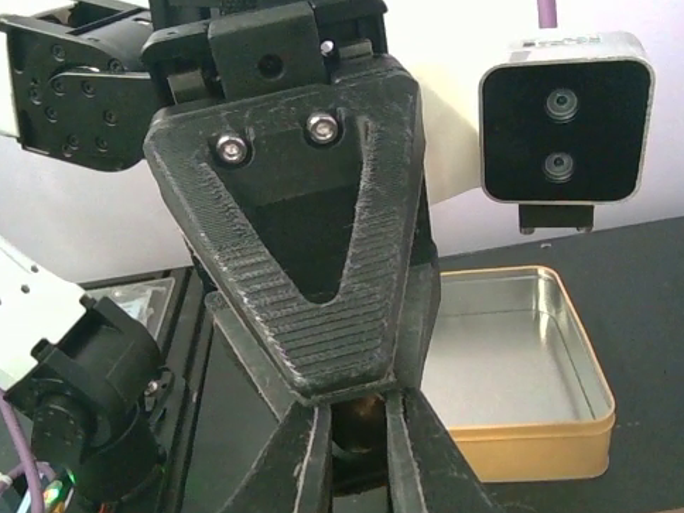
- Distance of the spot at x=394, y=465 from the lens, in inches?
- 3 in
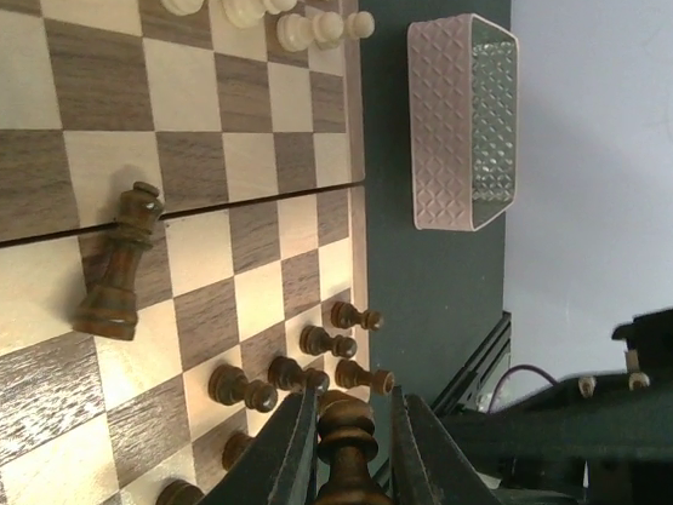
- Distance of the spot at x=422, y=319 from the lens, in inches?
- 18 in
